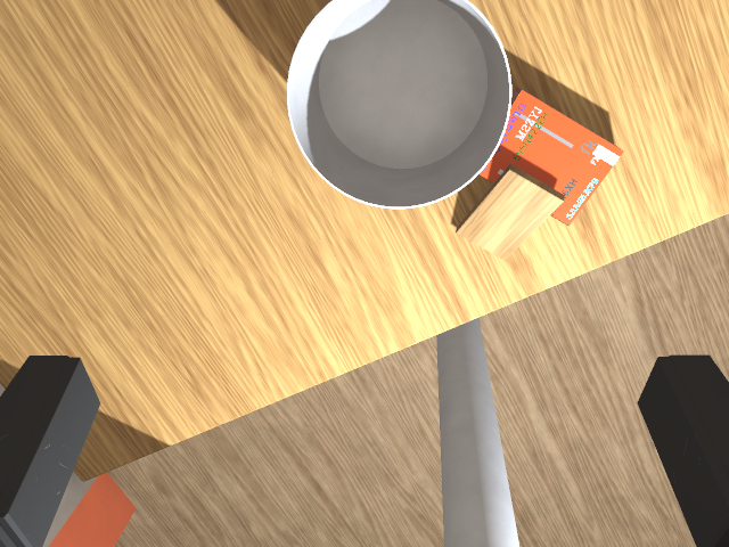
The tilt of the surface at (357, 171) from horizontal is 86°.
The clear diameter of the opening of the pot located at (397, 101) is 0.145 meters.
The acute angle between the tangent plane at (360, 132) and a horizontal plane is 0°.
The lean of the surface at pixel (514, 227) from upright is 64°.
